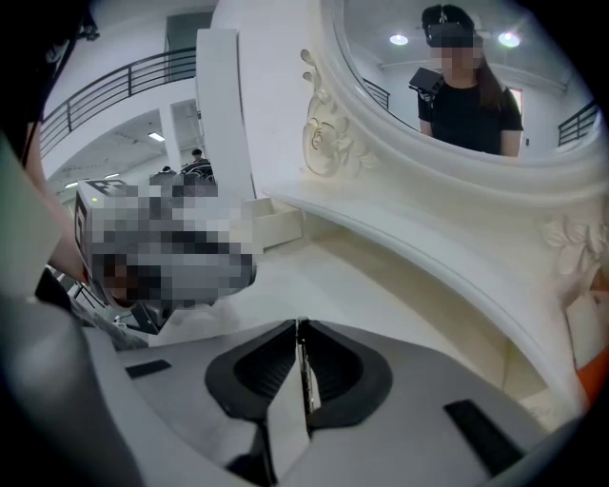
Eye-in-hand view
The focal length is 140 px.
Question: Estimate depth: the surface at (403, 327). [centimetres] Roughly is fine. Number only.
Answer: 14

Question: What's the distance from my viewpoint to the surface at (357, 243)? [centimetres] Roughly is fine. Number only.
Answer: 28

Question: Where along the depth axis is the surface at (218, 165), counting from the camera? [centimetres] Roughly is fine. Number only.
Answer: 76

Question: How far from the camera would you say the surface at (287, 243) is? [centimetres] Roughly is fine. Number only.
Answer: 28

Question: Which sits closer to the camera, the surface at (293, 191) or the surface at (267, 130), in this frame?
Answer: surface at (293, 191)

Question: I'd like the distance from the camera to the surface at (210, 265). [centimetres] Roughly is fine. Number only.
Answer: 8

